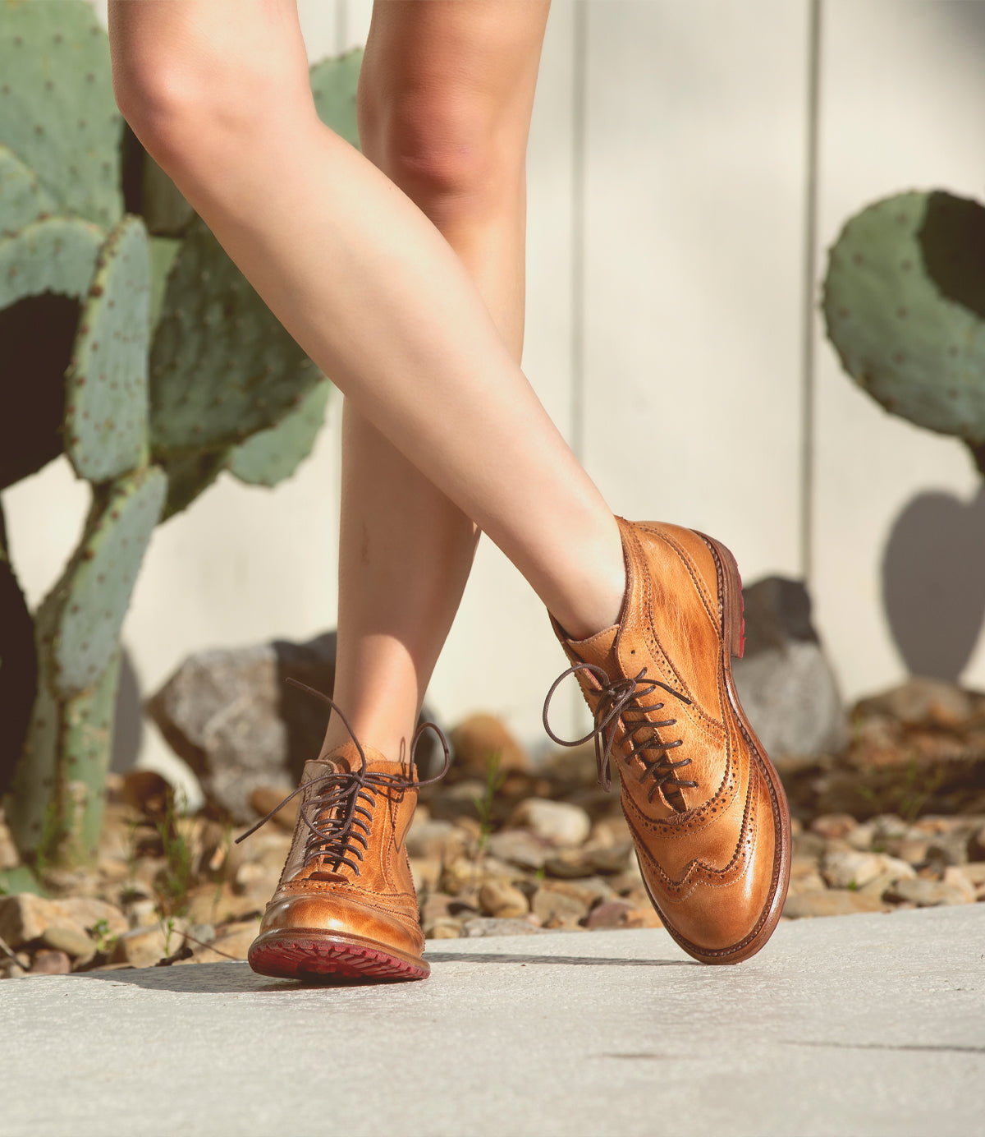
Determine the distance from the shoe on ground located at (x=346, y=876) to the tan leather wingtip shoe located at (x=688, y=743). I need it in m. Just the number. 0.211
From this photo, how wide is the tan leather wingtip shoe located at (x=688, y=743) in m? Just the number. 0.116
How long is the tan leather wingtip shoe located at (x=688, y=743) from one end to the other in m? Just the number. 0.260
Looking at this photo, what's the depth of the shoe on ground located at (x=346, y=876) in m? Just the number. 1.071
